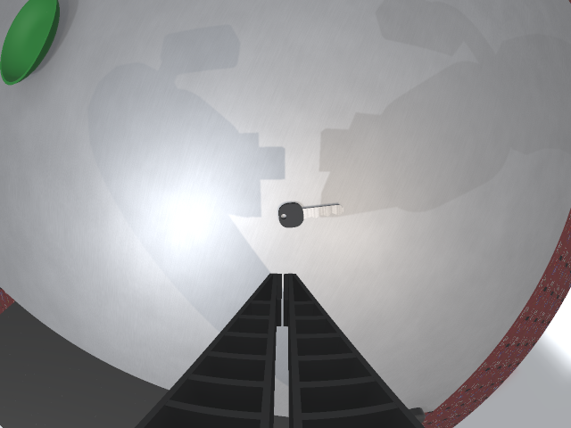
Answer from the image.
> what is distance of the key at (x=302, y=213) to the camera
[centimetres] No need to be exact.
18 cm
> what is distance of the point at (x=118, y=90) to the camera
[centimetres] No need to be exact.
14 cm
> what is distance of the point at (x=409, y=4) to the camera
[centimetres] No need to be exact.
13 cm
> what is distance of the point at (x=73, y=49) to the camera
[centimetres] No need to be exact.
12 cm
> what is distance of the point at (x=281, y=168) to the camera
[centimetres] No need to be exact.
17 cm
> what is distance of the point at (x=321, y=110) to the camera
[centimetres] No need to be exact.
16 cm
